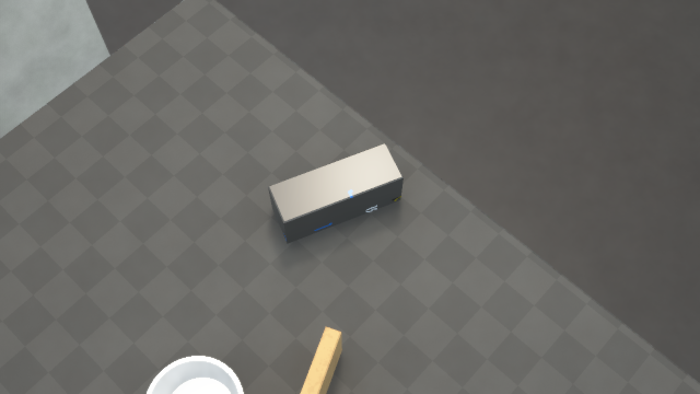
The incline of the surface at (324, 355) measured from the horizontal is 1 deg.
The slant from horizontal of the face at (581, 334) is 0 deg.
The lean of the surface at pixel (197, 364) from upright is 14 deg.
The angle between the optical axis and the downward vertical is 27 deg.
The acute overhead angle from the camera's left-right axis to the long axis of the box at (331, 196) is 23 deg.
